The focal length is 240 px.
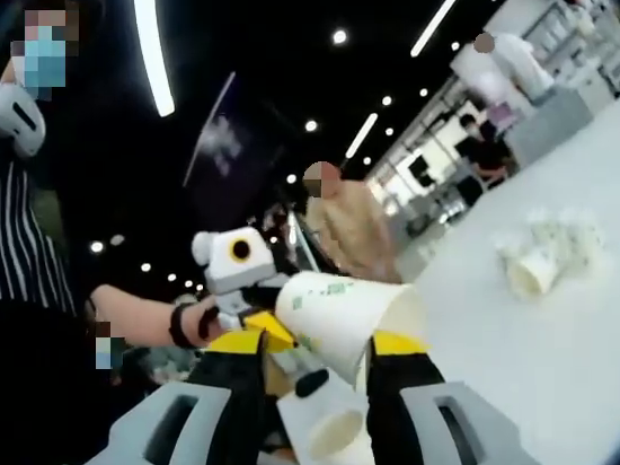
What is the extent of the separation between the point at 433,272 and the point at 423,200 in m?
5.28

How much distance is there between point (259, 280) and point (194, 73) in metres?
2.45

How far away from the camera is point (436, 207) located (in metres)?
5.14

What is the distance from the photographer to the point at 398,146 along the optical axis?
5.38 meters

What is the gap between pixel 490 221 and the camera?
627 mm

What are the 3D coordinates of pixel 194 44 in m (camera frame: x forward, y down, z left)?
(1.475, -1.688, 1.062)

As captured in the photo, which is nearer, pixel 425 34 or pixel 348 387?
pixel 348 387

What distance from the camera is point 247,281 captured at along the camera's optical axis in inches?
10.07

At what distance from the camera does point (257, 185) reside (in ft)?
2.33

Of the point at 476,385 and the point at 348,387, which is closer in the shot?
the point at 476,385

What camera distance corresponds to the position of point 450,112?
4420 millimetres

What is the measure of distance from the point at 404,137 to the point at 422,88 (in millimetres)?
1405

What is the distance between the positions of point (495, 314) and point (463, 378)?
12.7 centimetres

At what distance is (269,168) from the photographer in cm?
66.4

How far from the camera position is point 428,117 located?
4.84 metres

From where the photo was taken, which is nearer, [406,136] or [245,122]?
[245,122]

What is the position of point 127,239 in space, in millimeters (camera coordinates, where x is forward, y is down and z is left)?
(3061, 140, 2952)
